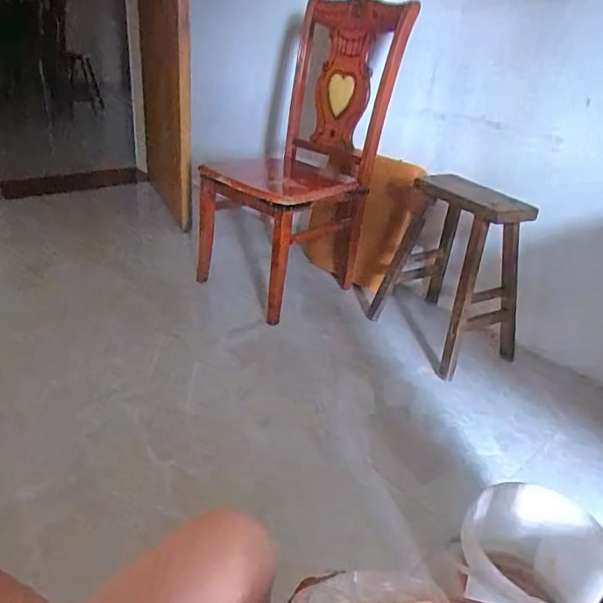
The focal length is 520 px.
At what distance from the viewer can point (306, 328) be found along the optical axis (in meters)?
1.805

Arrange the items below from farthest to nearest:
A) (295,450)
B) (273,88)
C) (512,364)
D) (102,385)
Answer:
(273,88) → (512,364) → (102,385) → (295,450)

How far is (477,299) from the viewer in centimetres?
153.3

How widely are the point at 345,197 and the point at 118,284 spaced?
1.033 metres

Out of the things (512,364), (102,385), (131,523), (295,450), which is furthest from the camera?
(512,364)

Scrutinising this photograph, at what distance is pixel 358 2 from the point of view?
1872mm

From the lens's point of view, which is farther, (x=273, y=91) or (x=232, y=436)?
(x=273, y=91)

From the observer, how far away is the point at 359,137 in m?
1.976

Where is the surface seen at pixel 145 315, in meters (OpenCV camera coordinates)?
(-0.574, 0.053, 1.909)

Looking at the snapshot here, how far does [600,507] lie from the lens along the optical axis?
124.0cm

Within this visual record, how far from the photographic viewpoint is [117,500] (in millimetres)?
1122

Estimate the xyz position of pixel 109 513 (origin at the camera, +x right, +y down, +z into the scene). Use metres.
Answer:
(-0.406, 0.449, 1.099)

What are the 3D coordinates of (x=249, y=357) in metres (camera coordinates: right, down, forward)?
(-0.158, 0.169, 1.571)

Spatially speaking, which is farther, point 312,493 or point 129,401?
point 129,401

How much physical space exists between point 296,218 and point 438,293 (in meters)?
0.634

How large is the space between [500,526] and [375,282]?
112.4 cm

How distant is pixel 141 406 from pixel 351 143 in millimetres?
1239

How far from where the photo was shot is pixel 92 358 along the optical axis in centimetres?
151.8

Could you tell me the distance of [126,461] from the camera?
120.3cm

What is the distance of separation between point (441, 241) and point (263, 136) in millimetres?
1112

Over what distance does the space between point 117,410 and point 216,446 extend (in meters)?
0.301

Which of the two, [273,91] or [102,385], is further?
[273,91]

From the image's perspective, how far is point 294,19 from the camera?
228.2 cm
